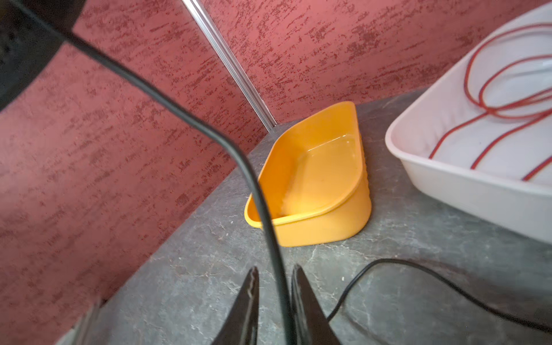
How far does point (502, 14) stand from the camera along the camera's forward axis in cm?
26.2

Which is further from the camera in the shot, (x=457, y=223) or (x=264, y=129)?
(x=264, y=129)

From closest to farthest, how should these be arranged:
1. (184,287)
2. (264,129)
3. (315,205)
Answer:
(315,205), (184,287), (264,129)

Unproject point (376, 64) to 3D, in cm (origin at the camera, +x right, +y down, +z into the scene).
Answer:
(21.6, -20.0, 40.4)

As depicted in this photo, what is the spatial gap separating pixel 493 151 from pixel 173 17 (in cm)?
78.9

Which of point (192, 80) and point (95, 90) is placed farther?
point (192, 80)

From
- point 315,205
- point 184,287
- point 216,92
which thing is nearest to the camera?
point 315,205

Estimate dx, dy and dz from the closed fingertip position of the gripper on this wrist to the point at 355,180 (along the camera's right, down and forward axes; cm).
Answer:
(8.2, -3.9, 9.6)

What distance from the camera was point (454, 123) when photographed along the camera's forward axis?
23.4 cm

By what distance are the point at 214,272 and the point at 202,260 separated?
59 mm

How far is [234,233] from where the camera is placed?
0.374m

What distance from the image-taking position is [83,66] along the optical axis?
49.3 cm

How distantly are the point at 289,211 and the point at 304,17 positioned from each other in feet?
1.311

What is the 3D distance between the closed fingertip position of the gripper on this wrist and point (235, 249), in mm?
262

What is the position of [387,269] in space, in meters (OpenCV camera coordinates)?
(0.106, 0.088, 0.178)

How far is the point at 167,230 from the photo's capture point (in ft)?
2.012

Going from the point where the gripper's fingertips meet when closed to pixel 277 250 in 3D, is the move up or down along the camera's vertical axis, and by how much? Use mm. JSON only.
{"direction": "up", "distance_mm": 18}

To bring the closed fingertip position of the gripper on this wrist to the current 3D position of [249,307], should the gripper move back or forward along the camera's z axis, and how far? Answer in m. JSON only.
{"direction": "back", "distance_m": 0.026}

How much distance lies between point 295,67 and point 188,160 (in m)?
0.427

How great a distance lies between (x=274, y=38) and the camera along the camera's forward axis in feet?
1.717

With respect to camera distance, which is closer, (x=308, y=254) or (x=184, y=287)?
(x=308, y=254)

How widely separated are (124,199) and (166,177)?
0.119 metres

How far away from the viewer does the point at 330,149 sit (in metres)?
0.379

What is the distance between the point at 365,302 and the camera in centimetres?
17.0

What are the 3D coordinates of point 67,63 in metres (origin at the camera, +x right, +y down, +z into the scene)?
(-0.505, -0.241, 0.477)

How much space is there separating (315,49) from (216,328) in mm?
537

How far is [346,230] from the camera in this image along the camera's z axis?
0.681 feet
